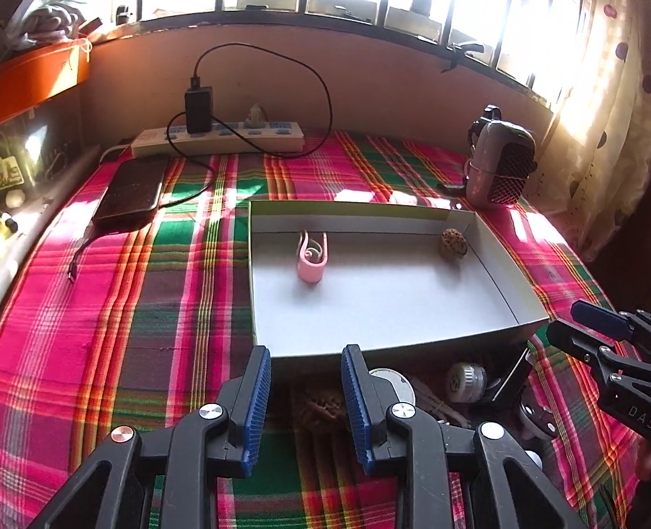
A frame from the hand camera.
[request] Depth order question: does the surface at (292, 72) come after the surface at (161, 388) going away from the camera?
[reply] Yes
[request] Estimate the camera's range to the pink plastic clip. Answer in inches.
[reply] 8.7 in
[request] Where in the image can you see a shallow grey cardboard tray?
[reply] (382, 353)
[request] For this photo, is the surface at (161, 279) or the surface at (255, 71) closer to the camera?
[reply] The surface at (161, 279)
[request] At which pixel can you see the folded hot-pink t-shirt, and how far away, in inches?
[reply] No folded hot-pink t-shirt in view, so I can't say.
